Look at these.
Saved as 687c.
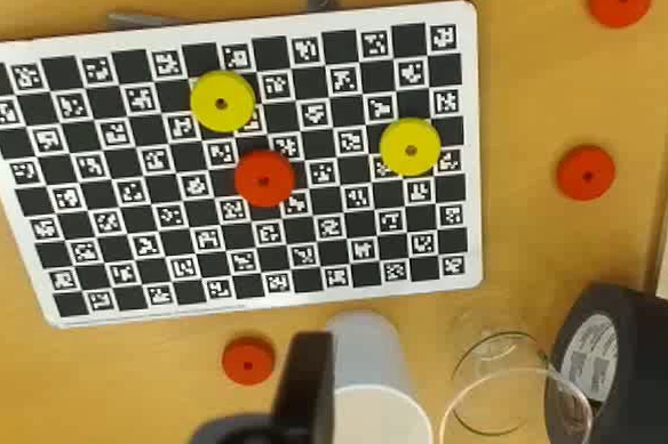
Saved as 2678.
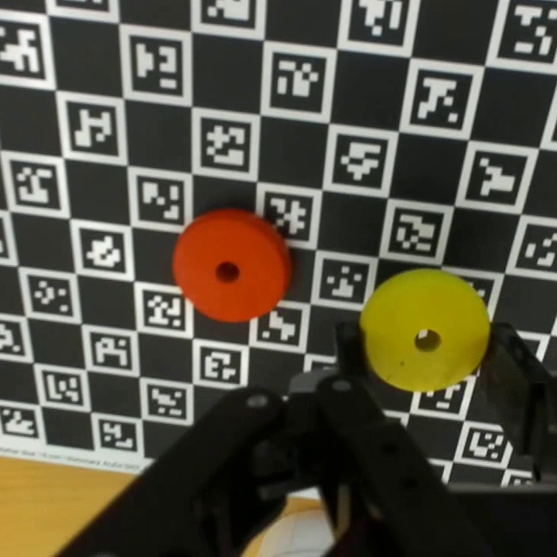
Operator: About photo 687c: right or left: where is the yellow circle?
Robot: left
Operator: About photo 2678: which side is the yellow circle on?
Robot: right
